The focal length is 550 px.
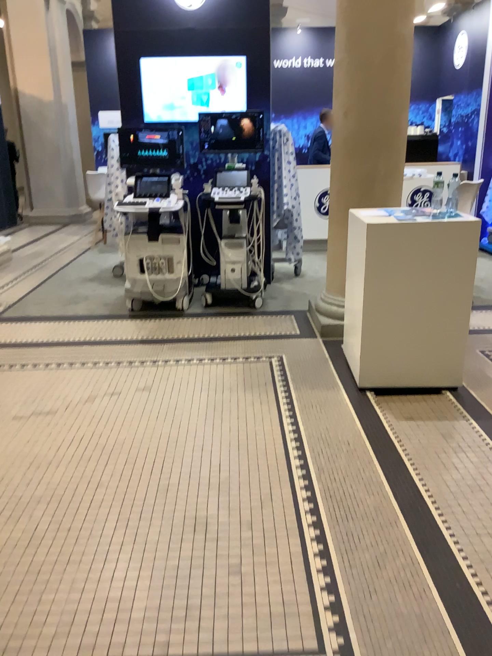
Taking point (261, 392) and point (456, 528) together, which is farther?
point (261, 392)

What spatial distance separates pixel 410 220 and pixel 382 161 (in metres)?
1.06

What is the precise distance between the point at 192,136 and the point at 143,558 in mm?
3693

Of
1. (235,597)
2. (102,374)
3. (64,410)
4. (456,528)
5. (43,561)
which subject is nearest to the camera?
(235,597)

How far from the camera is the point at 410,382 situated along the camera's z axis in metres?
3.20

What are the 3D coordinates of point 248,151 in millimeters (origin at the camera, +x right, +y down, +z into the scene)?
(33, -1531, 4922)

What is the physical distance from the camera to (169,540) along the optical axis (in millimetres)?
2029

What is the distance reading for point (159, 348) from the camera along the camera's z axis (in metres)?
4.00

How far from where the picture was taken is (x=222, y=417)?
9.74 feet

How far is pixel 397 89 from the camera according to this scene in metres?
3.67

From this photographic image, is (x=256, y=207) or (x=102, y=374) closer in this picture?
(x=102, y=374)

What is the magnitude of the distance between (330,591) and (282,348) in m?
2.26

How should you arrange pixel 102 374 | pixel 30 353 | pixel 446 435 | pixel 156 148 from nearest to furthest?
pixel 446 435
pixel 102 374
pixel 30 353
pixel 156 148

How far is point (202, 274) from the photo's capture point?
4957 mm

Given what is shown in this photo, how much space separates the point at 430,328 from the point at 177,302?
2380 millimetres

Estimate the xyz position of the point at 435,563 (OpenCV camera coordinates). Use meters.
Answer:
(0.66, 0.84, 1.89)

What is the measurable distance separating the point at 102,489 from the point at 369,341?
1.63m

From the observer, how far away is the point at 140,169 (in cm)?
478

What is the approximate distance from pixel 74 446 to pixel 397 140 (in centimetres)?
289

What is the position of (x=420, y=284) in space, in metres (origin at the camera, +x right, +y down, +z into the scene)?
(0.98, -0.20, 3.04)

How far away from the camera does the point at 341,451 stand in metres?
2.60

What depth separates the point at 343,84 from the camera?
3.77 meters

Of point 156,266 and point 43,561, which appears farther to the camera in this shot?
point 156,266
